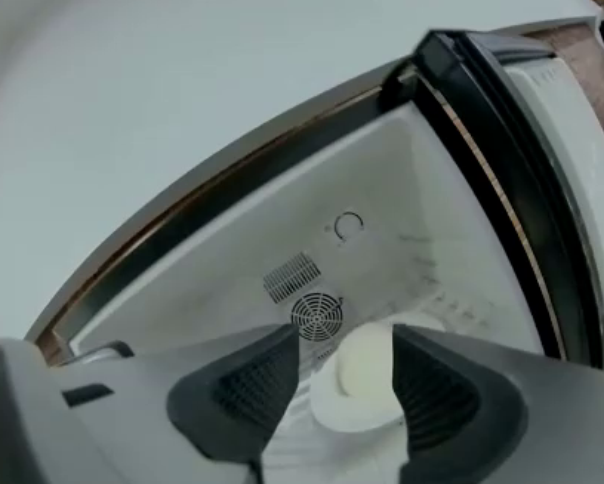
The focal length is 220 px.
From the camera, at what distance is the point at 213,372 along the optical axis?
0.07 metres

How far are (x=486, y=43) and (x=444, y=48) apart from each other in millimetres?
33

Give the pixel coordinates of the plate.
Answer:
(361, 369)

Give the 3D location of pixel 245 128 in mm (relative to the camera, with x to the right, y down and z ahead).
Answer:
(-126, -236, 436)

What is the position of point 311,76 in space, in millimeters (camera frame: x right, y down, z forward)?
(11, -371, 426)

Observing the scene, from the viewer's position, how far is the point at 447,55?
8.9 cm

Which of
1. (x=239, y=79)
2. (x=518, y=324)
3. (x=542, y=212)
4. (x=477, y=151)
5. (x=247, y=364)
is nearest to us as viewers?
(x=247, y=364)

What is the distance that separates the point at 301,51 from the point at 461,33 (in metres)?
0.49

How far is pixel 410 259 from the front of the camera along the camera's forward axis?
330 mm

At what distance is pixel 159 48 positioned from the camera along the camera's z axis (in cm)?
44.6

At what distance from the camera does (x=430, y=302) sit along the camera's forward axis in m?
0.32

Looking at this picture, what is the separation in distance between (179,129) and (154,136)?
2.66 inches

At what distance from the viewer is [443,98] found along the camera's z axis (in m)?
0.11

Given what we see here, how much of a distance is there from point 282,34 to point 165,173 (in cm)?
43.8

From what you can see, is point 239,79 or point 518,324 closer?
point 518,324

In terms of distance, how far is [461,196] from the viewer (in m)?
0.14

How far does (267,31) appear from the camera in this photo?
430 millimetres

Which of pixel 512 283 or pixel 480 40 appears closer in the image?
pixel 480 40
